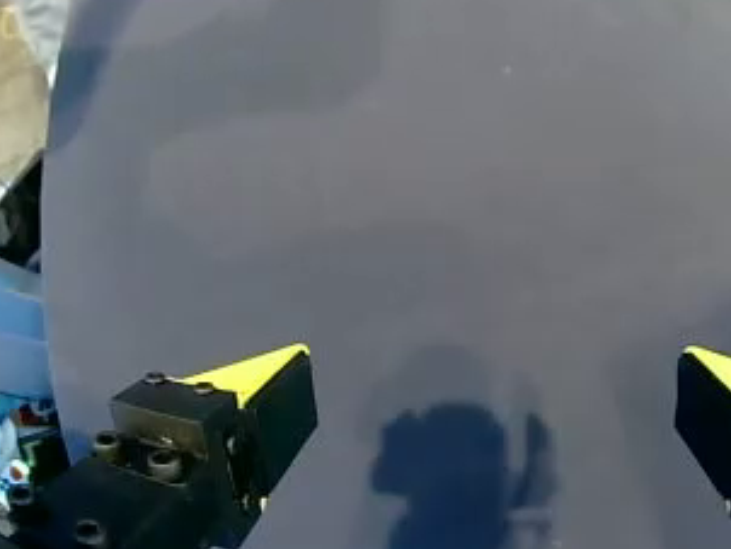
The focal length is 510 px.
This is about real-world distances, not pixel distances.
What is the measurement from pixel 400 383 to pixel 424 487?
3.39 inches

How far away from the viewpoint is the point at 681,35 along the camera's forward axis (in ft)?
1.337

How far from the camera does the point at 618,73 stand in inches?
16.18

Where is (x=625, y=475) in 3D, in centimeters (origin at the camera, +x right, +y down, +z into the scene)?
(19.4, 17.2, 35.1)

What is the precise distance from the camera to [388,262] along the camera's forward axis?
1.352 feet

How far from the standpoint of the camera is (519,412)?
1.231 feet

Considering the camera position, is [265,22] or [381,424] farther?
[265,22]

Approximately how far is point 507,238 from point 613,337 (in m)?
0.120

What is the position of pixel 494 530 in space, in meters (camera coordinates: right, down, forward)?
(0.087, 0.208, 0.361)

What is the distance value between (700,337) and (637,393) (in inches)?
2.91

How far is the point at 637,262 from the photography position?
37.9cm

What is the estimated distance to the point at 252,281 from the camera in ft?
1.401

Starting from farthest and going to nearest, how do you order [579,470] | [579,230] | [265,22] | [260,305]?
1. [265,22]
2. [260,305]
3. [579,230]
4. [579,470]

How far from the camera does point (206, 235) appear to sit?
441 mm

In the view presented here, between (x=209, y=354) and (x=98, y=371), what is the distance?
12.8cm

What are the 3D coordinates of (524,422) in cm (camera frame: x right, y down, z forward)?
(11.6, 11.9, 37.3)

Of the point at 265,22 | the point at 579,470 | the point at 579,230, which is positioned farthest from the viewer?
the point at 265,22

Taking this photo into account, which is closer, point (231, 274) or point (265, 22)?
point (231, 274)

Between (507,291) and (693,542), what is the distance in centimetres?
28.1

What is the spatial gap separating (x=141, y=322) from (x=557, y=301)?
0.362 m

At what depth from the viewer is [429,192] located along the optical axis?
418 millimetres

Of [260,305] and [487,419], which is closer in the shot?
[487,419]

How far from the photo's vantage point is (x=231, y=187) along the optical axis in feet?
1.464
